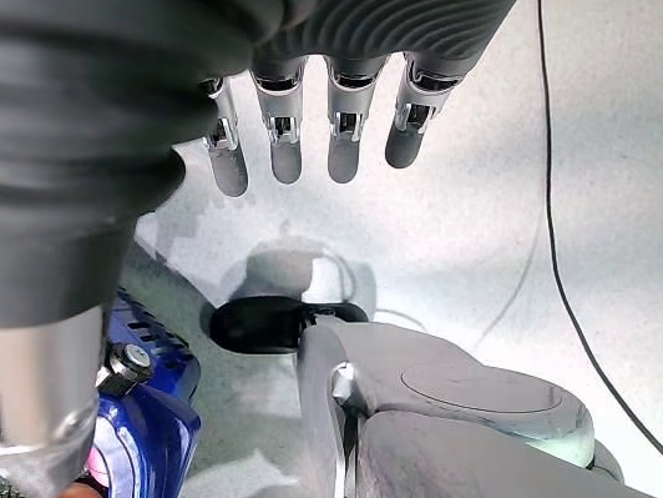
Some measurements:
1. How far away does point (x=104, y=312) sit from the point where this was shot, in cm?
About 6.4 cm.
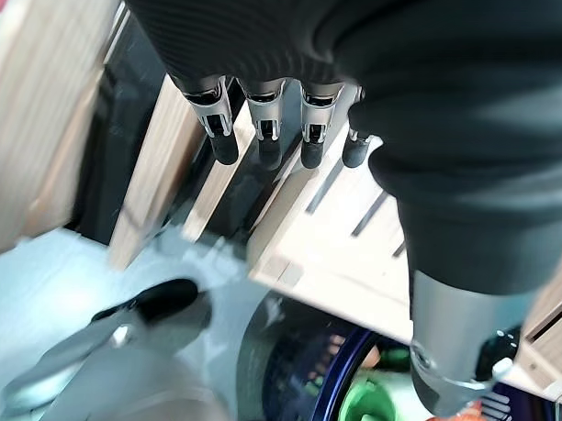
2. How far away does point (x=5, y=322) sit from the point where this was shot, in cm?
About 57.9 cm.
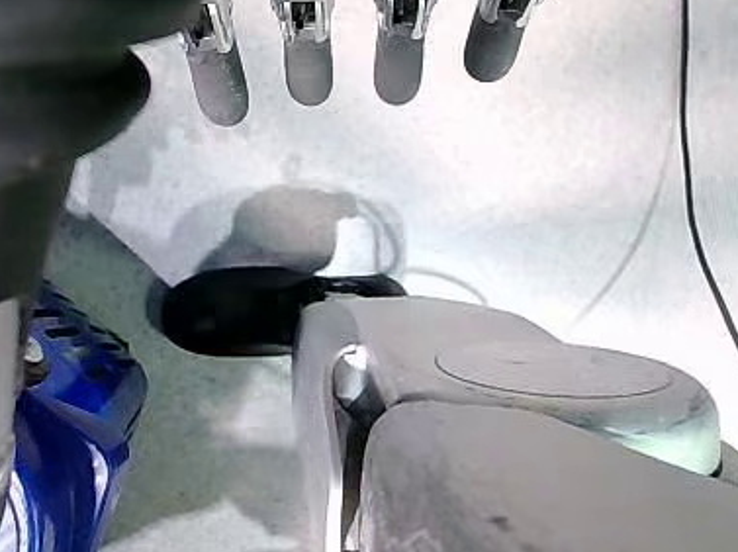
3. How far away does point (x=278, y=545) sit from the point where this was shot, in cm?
About 56.1 cm.
